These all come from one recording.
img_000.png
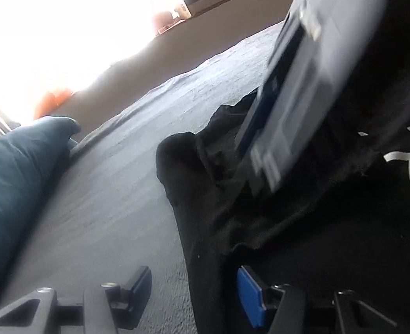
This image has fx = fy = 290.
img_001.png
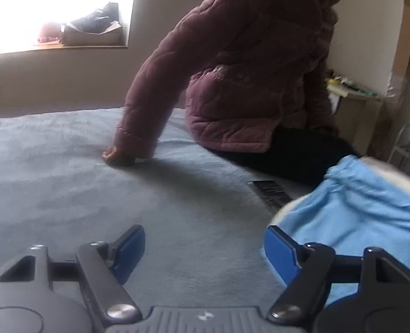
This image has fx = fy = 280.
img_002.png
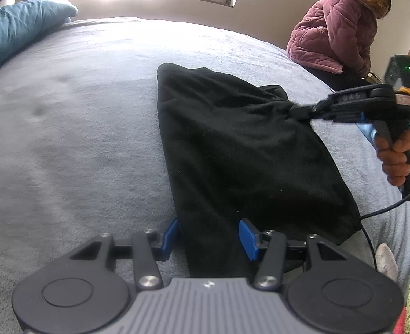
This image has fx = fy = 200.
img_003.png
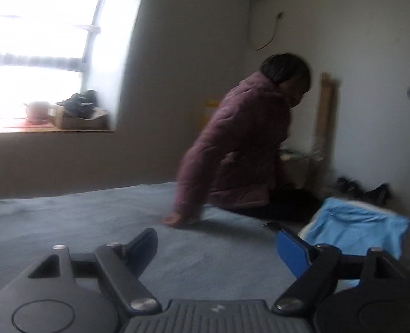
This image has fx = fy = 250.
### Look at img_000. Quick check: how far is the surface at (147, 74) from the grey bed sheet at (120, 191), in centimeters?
The distance is about 120.3 cm.

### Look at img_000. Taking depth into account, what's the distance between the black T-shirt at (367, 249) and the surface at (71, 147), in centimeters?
About 71.2 cm apart.

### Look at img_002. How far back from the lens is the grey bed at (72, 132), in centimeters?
The camera is 18.4 cm from the grey bed at (72, 132).

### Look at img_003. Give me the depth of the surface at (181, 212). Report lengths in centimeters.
It's about 71.0 cm away.

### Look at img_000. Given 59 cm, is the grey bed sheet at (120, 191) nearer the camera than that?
Yes.

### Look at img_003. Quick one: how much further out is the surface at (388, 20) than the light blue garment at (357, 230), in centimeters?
That's about 73.5 cm.

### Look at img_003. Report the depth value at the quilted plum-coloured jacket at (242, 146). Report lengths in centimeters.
That's 87.4 cm.

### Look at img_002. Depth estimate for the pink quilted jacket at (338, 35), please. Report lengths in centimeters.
55.2 cm.

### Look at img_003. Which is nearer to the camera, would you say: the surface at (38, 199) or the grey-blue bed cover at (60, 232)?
the grey-blue bed cover at (60, 232)

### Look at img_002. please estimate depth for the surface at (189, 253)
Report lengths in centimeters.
That's 13.4 cm.

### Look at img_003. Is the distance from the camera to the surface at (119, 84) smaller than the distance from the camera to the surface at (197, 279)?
No.

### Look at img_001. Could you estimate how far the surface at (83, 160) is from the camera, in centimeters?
It's 55.8 cm away.

